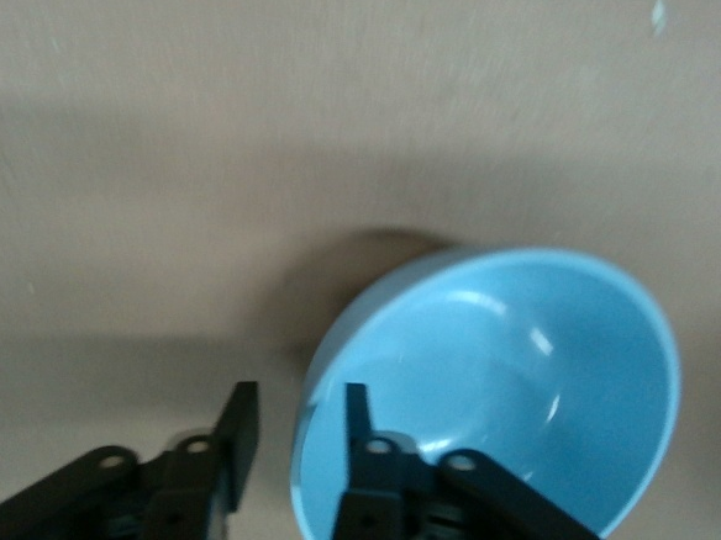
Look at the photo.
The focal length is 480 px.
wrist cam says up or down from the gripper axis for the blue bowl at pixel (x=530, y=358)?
up
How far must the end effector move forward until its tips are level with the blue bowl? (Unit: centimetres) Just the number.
2.8
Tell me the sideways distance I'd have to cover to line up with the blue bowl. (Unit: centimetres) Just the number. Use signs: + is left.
-9.0
